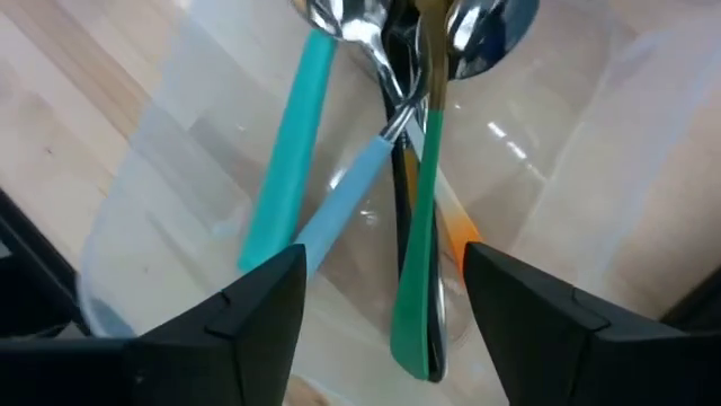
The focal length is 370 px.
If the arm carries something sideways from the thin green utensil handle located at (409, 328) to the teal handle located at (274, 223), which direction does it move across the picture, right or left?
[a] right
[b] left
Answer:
[b] left
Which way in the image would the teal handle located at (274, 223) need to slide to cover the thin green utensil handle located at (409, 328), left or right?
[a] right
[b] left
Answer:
[a] right
